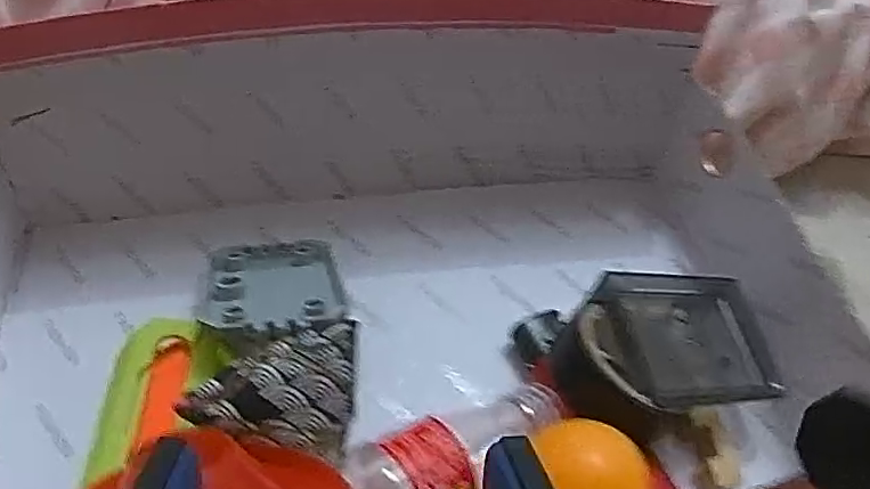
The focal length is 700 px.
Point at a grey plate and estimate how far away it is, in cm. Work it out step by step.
Location: (274, 288)
Endpoints: (198, 304), (338, 270)
Size in pixels = √((338 − 198)² + (304 − 270)²) = 144 px
True size ≈ 4.9 cm
Depth = focal length × true size / size in pixels = 700 × 4.9 / 144 = 23.8 cm
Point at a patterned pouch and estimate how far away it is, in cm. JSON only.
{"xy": [291, 391], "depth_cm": 18.0}
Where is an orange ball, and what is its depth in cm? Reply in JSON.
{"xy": [593, 471], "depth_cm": 16.6}
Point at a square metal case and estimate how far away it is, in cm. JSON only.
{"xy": [679, 340], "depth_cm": 20.6}
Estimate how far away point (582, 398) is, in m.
0.190
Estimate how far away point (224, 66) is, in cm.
22.8
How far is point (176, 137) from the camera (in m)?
0.247
